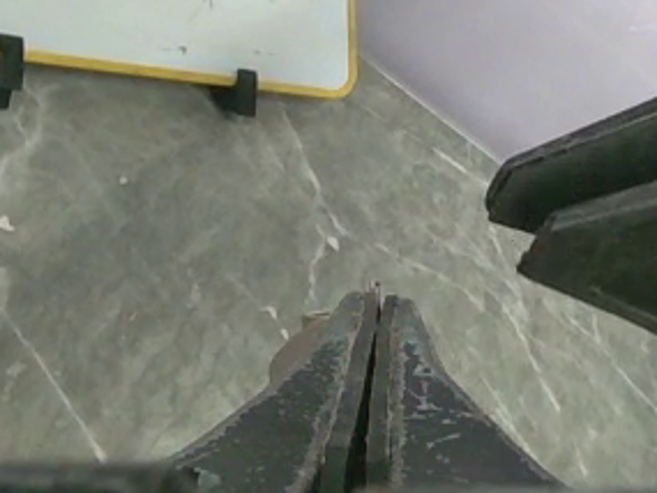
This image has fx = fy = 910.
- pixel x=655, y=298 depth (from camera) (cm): 17.1
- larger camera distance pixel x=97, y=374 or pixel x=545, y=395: pixel x=545, y=395
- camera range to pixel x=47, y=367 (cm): 44.3
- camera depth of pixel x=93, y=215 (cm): 51.0
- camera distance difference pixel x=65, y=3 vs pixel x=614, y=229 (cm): 37.9
